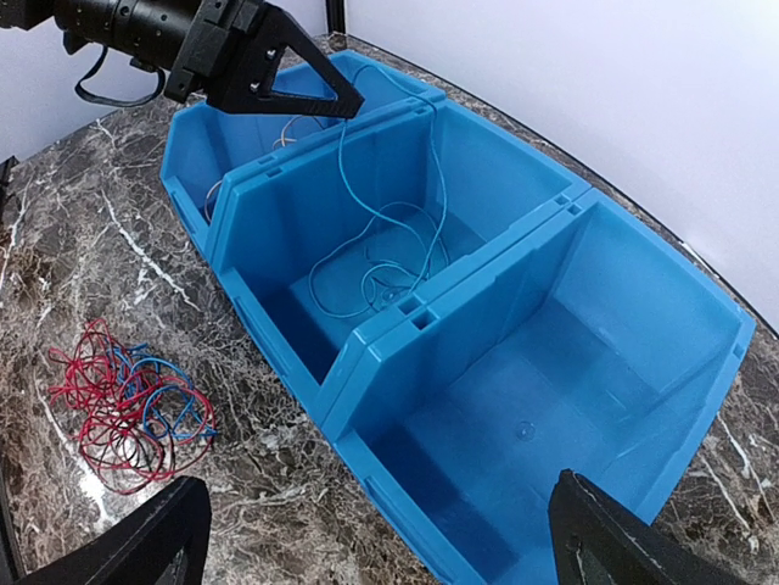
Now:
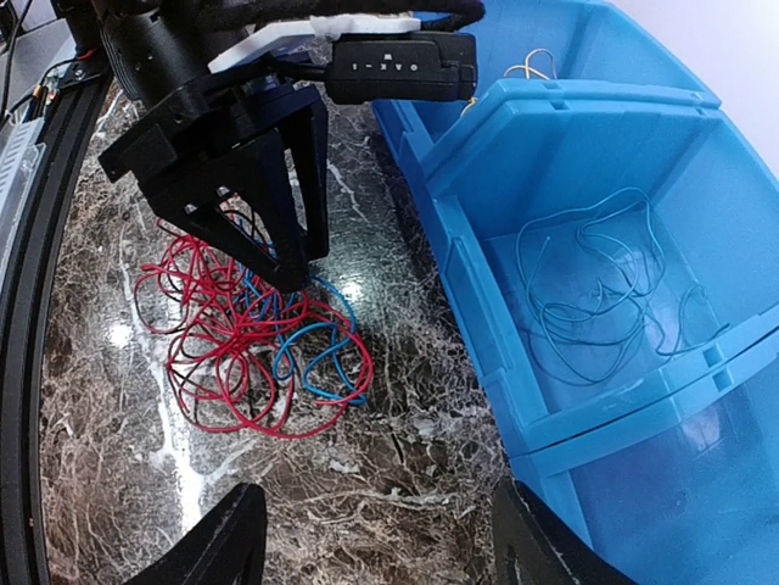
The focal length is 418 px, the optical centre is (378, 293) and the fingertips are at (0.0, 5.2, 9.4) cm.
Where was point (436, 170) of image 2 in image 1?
[213, 254]
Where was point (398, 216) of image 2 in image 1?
[218, 295]
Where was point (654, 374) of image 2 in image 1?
[352, 337]
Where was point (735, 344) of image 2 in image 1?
[439, 287]
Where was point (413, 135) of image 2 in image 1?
[198, 233]
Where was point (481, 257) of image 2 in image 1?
[255, 303]
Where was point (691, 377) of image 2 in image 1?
[387, 327]
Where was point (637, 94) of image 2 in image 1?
[347, 128]
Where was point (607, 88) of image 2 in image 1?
[319, 136]
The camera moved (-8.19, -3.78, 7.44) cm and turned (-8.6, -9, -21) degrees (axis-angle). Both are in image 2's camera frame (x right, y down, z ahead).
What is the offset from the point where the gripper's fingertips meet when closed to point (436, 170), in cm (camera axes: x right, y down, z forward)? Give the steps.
In image 1: (213, 254)
Lens distortion: too large to triangulate
Depth ≈ 22.1 cm
Right of the camera ≈ 3.2 cm
Down from the camera ≈ -6.8 cm
Offset = (right, down, depth) − fingertips = (3.2, -6.8, 22.1) − (0.0, 5.2, 9.4) = (3.2, -12.0, 12.7) cm
Is that point where the fingertips would close? no
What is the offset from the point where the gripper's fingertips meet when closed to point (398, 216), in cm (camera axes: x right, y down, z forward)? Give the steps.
In image 1: (218, 295)
Lens distortion: too large to triangulate
Depth ≈ 28.5 cm
Right of the camera = (x − centre x) × depth ÷ focal length = (398 − 378) × 28.5 ÷ 418 = 1.4 cm
Down from the camera = (y − centre y) × depth ÷ focal length = (216 − 293) × 28.5 ÷ 418 = -5.2 cm
Offset = (right, down, depth) − fingertips = (1.4, -5.2, 28.5) − (0.0, 5.2, 9.4) = (1.4, -10.4, 19.1) cm
Is that point where the fingertips would close? no
